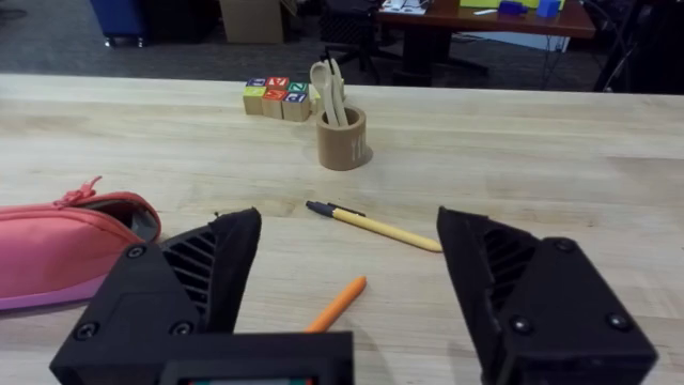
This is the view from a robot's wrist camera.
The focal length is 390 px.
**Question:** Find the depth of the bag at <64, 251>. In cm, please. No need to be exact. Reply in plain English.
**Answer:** Along the camera's viewing axis, the bag at <64, 251> is 29 cm out.

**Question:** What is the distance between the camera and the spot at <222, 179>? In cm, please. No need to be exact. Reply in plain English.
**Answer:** The estimated depth of the spot at <222, 179> from the camera is 45 cm.

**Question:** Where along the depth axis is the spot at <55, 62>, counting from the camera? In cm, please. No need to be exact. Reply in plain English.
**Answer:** The spot at <55, 62> lies at roughly 291 cm from the camera.

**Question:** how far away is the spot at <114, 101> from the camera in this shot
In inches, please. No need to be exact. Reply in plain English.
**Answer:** In this image, the depth of the spot at <114, 101> is roughly 24 in.

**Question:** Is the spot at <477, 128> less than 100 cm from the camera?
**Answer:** yes

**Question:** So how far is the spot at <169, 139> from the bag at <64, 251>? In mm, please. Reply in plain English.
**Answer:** In the real scene, the spot at <169, 139> and the bag at <64, 251> are separated by 255 mm, point to point.

